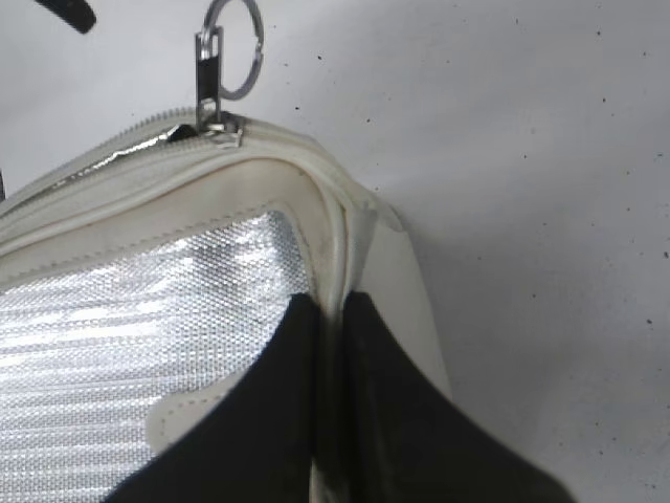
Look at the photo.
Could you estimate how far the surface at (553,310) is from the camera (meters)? Close to 0.23m.
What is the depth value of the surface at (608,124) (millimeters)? It's 228mm away.
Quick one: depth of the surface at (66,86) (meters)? The depth is 0.31m.
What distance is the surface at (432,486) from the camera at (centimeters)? I'd say 6cm.
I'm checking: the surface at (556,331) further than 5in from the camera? yes
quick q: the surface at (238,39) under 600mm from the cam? yes
